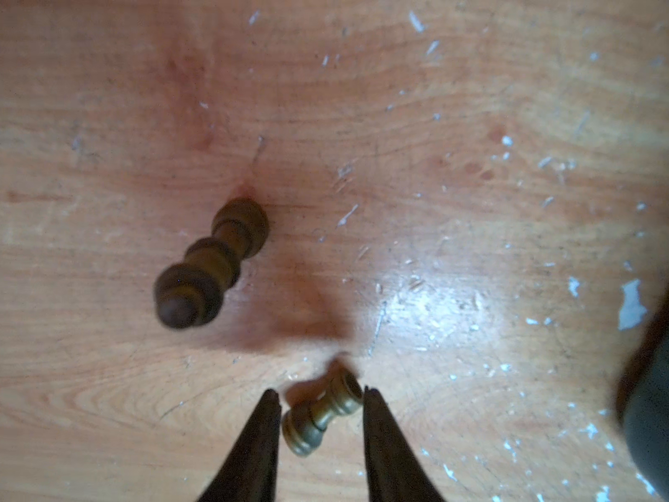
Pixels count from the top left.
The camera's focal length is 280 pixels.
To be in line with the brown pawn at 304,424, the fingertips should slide 0.005 meters left.
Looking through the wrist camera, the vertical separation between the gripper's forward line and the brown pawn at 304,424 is 0.017 meters down.
